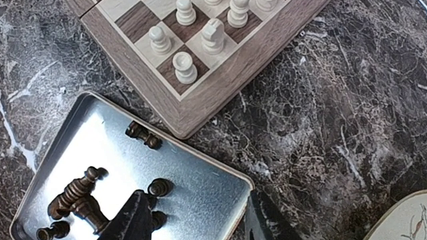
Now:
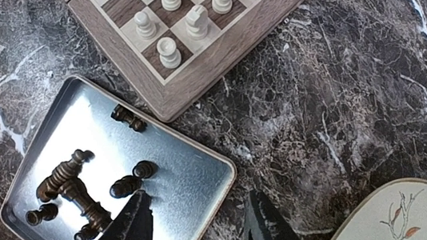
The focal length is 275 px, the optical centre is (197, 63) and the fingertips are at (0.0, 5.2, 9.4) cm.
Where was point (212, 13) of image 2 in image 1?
[227, 27]
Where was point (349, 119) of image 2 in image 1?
[367, 132]
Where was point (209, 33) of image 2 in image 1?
[225, 47]
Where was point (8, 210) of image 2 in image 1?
[18, 227]
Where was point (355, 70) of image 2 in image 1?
[372, 82]
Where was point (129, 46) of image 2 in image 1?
[144, 62]
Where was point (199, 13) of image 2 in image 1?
[215, 27]
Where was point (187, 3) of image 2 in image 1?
[202, 17]
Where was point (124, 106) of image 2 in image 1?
[139, 122]
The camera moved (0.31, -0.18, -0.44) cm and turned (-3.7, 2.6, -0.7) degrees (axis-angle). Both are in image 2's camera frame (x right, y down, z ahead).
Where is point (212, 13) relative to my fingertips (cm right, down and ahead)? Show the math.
Same point in image 1: (227, 27)
Lens distortion: small
With the camera's turn undone = (227, 27) rotated by (3.7, -2.6, 0.7) degrees = (215, 9)
Shift in y = 9 - 13 = -4 px, too small to triangulate
Depth by eye: about 22.6 cm
Right of the camera = (x - centre x) * depth / focal length = (212 - 197) * 22.6 / 275 = 1.2 cm
Down from the camera = (y - centre y) * depth / focal length = (13 - 63) * 22.6 / 275 = -4.1 cm
From the fingertips = (right, down, depth) - fingertips = (1.2, -4.1, 22.6) - (0.0, 5.2, 9.4) = (1.2, -9.3, 13.2) cm
Between the fingers? no
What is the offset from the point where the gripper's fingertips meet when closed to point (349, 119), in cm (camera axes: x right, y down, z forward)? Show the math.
Same point in image 1: (367, 132)
Lens distortion: too large to triangulate
Depth by eye: about 22.4 cm
Right of the camera: about 14.0 cm
Down from the camera: about 5.2 cm
From the fingertips = (right, down, depth) - fingertips = (14.0, 5.2, 22.4) - (0.0, 5.2, 9.4) = (14.0, 0.0, 13.0) cm
Between the fingers? no
